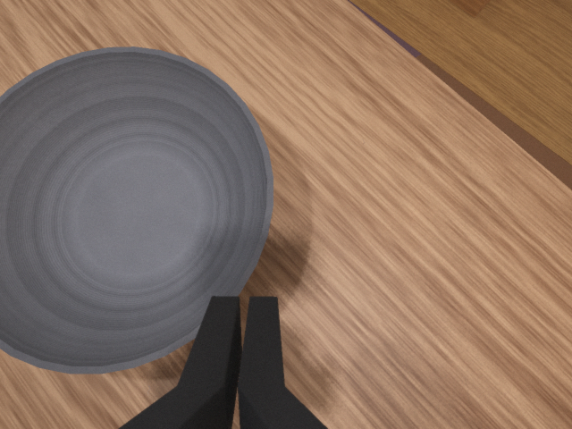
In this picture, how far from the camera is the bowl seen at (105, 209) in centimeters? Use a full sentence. The camera sees the bowl seen at (105, 209) at a depth of 21.4 centimeters.
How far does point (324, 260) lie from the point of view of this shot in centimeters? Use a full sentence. Point (324, 260) sits 20.6 centimeters from the camera.
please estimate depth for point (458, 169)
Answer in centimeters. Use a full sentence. The camera depth at point (458, 169) is 21.4 centimeters.
